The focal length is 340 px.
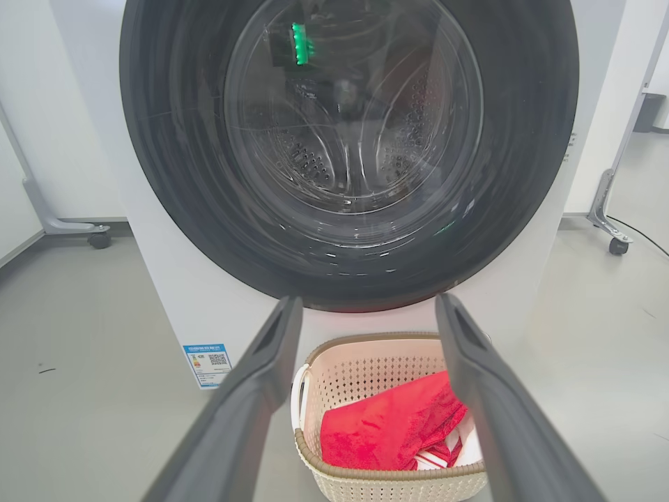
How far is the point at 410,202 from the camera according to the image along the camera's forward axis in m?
0.45

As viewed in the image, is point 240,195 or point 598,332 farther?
point 598,332

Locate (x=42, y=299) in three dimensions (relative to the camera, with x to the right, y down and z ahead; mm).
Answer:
(-675, 112, 837)

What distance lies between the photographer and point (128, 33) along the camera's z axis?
1.062 feet

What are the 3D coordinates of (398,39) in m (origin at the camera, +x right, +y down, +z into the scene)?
(0.069, -0.228, 0.359)

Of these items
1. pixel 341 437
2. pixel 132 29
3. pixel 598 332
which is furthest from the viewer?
pixel 598 332

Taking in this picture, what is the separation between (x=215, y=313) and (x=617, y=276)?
100.9cm

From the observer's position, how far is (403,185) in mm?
454

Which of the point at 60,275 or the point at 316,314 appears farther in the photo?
the point at 60,275

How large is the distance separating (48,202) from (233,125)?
40.09 inches

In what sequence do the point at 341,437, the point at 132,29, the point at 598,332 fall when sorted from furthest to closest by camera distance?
the point at 598,332, the point at 341,437, the point at 132,29

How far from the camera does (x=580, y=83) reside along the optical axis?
35.5 centimetres

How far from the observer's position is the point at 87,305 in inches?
32.21

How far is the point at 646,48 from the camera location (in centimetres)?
81.6

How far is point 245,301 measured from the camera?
1.682 feet

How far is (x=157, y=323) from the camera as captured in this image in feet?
2.50

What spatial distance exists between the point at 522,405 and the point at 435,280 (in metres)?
0.39

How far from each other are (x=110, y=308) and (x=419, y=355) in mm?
688

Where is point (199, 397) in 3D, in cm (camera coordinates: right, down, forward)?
(-22.5, 24.7, 60.3)

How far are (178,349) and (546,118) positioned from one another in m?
0.71

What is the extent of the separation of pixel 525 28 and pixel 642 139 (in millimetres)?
2949

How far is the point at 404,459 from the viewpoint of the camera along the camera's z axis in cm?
40.4

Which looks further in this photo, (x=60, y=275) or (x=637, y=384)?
(x=60, y=275)
